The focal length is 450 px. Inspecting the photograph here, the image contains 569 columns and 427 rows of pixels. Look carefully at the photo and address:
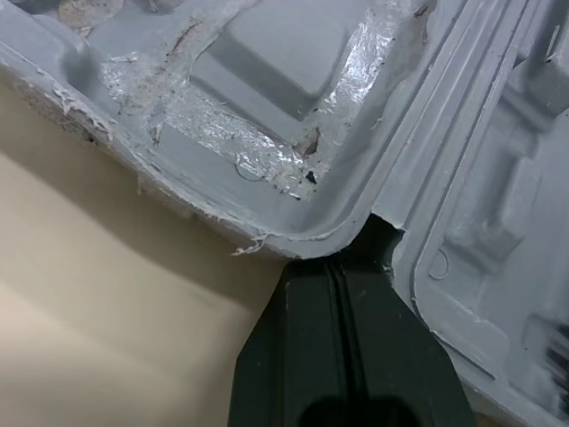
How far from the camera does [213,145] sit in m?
0.10

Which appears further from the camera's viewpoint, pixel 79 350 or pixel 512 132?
pixel 512 132

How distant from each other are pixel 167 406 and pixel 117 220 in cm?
3.9

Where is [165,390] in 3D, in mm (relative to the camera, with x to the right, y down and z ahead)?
(-24, 35, 87)

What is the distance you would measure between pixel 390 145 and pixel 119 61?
0.06 m

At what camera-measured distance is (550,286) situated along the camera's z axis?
116 mm

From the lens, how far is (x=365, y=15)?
0.396 ft

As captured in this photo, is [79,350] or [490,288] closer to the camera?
[79,350]

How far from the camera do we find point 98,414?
3.26 inches

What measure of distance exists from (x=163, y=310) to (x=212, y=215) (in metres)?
0.03

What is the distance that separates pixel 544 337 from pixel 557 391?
0.52 inches

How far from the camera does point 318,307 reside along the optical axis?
6.9 centimetres

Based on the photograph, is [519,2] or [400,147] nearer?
[400,147]

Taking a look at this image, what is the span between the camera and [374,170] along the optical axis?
0.288 feet

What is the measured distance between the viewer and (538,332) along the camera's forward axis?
11.0 cm

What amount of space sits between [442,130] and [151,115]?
0.06m

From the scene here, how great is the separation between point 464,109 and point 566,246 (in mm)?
53

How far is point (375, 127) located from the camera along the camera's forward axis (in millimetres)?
95

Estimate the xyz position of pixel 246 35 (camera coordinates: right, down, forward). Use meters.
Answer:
(-0.009, -0.042, 0.104)

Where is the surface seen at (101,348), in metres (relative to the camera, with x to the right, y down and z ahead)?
(-0.036, 0.027, 0.086)

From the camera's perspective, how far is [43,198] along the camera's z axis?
0.290 feet
